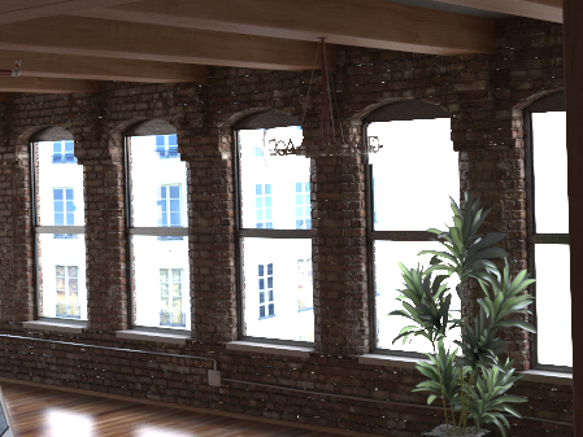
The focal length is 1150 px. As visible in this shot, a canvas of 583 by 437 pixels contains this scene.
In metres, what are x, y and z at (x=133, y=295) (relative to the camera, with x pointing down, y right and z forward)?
(0.78, -1.62, 11.70)

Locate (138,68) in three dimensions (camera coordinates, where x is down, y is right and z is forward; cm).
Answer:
(-132, -134, 994)

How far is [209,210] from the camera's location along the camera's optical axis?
10.8m

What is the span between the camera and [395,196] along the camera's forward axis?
32.1 ft

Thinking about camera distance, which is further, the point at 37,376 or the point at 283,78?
the point at 37,376

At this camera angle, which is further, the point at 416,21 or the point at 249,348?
the point at 249,348

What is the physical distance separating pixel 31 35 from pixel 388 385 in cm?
436

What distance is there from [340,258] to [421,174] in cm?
101

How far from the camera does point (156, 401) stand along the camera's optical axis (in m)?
11.3

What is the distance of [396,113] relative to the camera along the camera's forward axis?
31.8 feet

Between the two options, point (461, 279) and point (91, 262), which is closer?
point (461, 279)

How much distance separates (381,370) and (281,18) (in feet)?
12.9

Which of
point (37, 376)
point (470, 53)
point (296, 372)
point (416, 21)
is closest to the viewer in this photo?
point (416, 21)

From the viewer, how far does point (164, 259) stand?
449 inches

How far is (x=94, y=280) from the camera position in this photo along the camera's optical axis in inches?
464

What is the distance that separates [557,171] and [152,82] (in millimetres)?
3744

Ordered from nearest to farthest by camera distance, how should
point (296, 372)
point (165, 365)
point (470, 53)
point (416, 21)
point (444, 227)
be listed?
point (416, 21) → point (470, 53) → point (444, 227) → point (296, 372) → point (165, 365)

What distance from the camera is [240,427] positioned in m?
10.3

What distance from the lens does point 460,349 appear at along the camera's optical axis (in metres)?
8.60

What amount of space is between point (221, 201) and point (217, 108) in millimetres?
876

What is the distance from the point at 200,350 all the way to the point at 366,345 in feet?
6.00

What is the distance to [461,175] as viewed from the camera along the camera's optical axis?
30.3 feet

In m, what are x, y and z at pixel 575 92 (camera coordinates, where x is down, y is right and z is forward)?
(-0.38, 0.85, 3.53)
